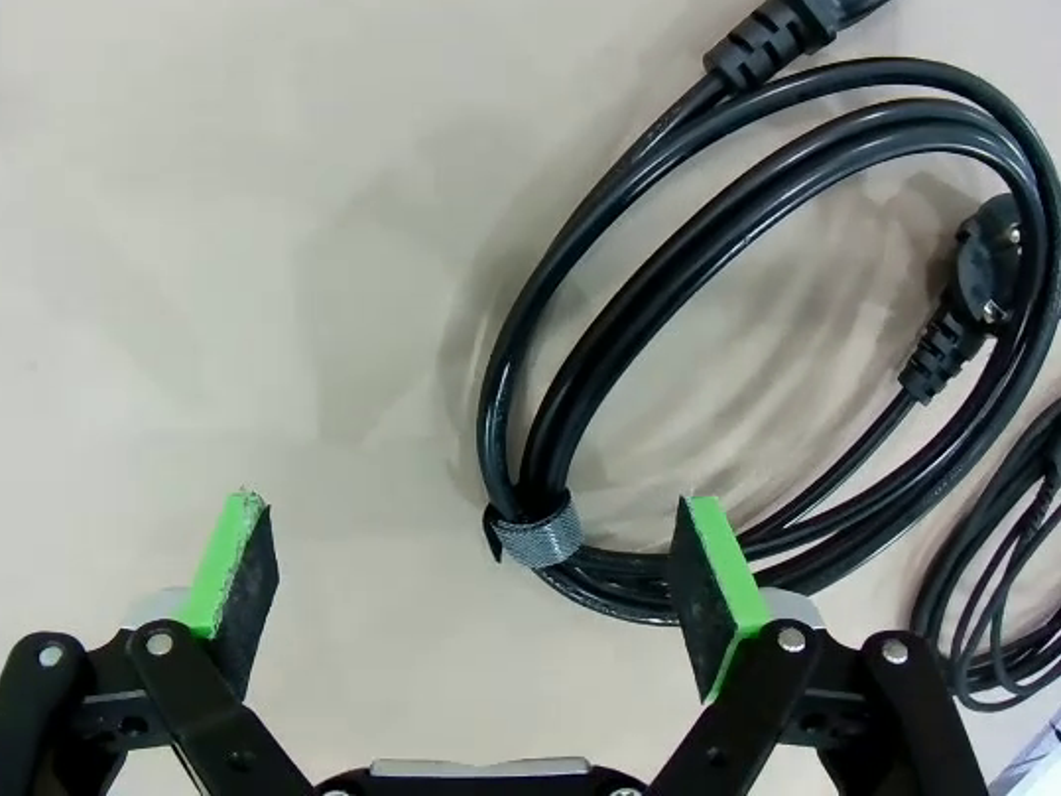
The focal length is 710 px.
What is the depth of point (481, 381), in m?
0.159
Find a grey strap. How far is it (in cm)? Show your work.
Location: (542, 544)
Edge pixels: (504, 547), (582, 526)
Apparent span = √((582 - 504)² + (547 - 526)²) = 81 px
True span ≈ 1.9 cm
Distance = focal length · true span / apparent span = 710 · 1.9 / 81 = 16.7 cm
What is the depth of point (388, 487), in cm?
17.0
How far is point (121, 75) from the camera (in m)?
0.130
